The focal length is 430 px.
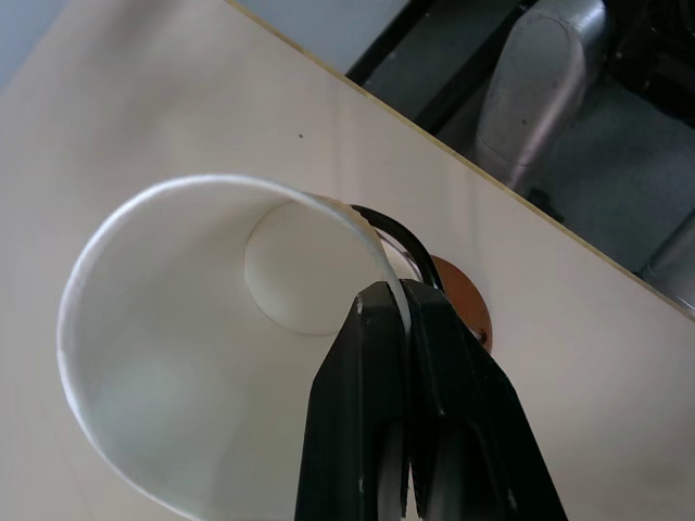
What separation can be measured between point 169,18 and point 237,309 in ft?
1.22

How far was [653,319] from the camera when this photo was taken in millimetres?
229

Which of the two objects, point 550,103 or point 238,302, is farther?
point 550,103

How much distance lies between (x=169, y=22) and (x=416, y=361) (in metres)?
0.44

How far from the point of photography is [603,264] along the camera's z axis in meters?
0.24

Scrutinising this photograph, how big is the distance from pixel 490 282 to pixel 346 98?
0.559ft

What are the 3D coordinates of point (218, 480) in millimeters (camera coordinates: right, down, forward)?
(-27, 45, 88)

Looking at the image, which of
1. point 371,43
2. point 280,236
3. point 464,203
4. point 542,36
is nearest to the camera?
point 280,236

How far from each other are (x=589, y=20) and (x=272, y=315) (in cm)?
40.0

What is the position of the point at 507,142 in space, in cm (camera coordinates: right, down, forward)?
(16.3, -12.1, 43.2)

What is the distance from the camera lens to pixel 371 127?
1.006 feet

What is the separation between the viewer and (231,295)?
14.2 centimetres

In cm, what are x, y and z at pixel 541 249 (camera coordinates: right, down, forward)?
(11.5, -0.8, 25.3)

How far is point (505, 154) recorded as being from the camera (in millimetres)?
444

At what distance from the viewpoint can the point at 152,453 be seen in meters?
0.09

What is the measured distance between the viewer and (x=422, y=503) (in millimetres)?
70

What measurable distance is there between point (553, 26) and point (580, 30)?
0.02m

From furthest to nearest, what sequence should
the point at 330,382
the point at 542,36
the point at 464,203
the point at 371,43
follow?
the point at 371,43 > the point at 542,36 > the point at 464,203 > the point at 330,382

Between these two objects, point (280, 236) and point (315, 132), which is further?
point (315, 132)

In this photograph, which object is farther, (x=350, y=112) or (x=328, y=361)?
(x=350, y=112)

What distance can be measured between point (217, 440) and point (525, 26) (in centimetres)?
41.1

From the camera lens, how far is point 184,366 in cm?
10.9

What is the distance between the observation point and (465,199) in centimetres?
27.5
